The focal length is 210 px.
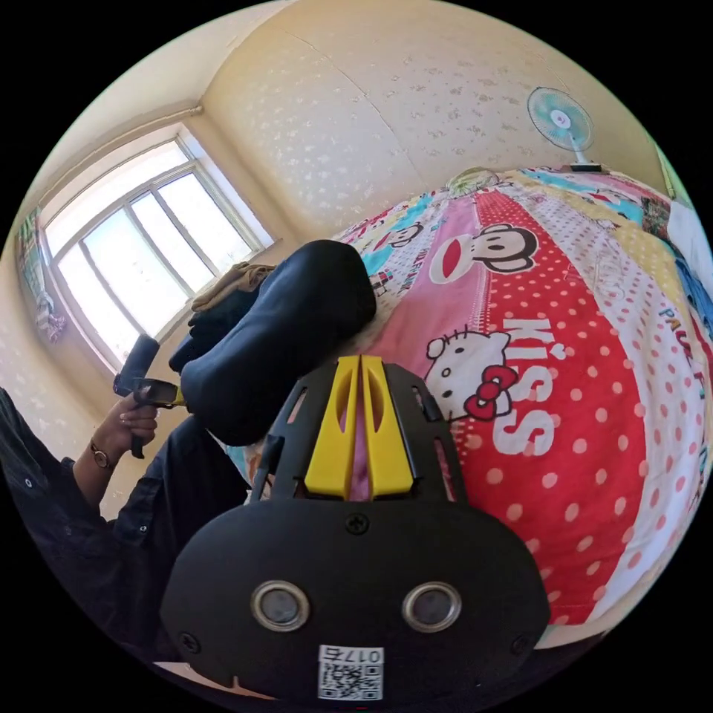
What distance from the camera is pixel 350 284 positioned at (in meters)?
0.213

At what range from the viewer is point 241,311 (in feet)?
1.828

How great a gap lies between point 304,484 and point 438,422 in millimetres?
56

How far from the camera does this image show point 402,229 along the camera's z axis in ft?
1.955

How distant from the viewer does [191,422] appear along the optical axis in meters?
0.441

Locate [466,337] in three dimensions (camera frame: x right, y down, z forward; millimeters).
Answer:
(87, -21, 151)

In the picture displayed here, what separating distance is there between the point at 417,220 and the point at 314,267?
0.635 m

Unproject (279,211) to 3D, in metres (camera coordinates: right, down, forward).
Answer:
(-0.775, -1.541, 1.693)

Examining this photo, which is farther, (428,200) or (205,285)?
(205,285)

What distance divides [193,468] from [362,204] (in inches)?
73.09

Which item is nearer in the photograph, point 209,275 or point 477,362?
point 477,362

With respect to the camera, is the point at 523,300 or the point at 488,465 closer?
the point at 488,465

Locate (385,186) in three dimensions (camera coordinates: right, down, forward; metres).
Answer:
(0.209, -1.290, 1.181)

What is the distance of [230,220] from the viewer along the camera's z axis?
5.085 feet

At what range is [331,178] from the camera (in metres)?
1.280

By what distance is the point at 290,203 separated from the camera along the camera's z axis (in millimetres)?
1604

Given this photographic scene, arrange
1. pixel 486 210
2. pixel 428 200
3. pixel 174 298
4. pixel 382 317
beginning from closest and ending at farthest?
pixel 382 317
pixel 486 210
pixel 428 200
pixel 174 298

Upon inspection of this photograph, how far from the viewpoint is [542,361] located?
100 mm

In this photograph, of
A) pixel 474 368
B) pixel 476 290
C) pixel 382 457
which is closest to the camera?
pixel 382 457

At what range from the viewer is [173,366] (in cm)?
59.9

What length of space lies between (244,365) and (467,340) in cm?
18.6

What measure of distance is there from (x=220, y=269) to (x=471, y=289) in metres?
2.097

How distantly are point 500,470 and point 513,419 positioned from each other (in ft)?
0.094
